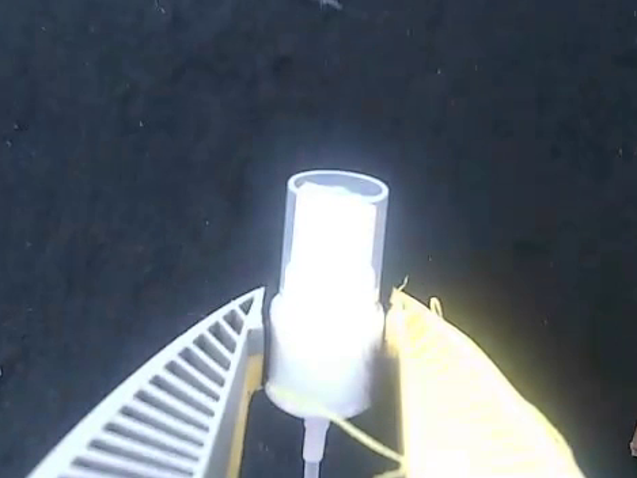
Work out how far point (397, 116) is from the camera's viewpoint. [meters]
Around 0.280 meters.
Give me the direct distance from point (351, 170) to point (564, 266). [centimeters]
Best guess: 9.9 centimeters.
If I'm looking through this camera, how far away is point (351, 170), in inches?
Close to 10.7 inches.
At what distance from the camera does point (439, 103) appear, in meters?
Roughly 0.280 meters.
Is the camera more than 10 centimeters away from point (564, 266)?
Yes.
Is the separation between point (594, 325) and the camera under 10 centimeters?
No.
